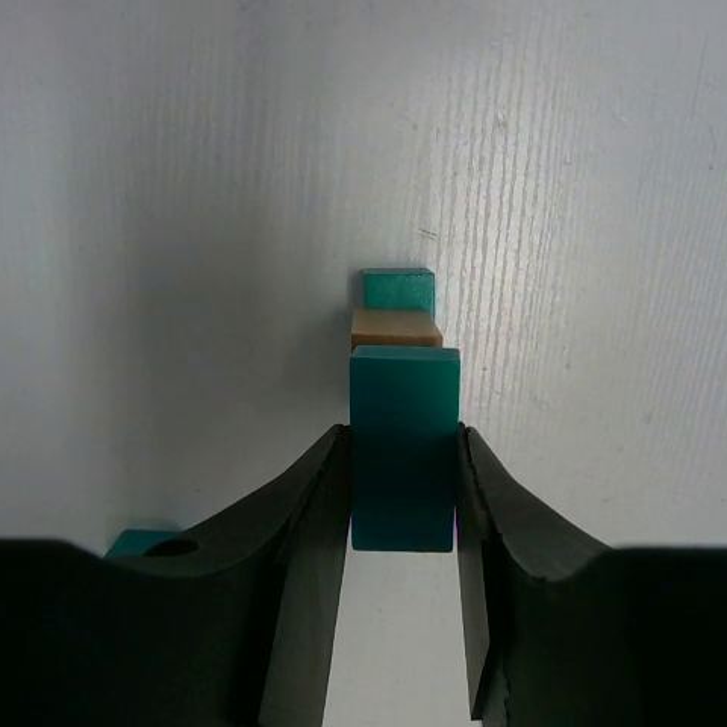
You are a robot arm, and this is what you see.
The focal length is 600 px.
So, is the teal block at (x=405, y=390) within 0.03 metres of the straight line the gripper's pointing along? (Y/N) Y.
In the camera image, which side of the tan block at (x=374, y=326) is the hand on: right or left? Right.
Would the gripper's fingertips pass the tan block at (x=374, y=326) on a forward move of 0.019 metres? (Y/N) N.
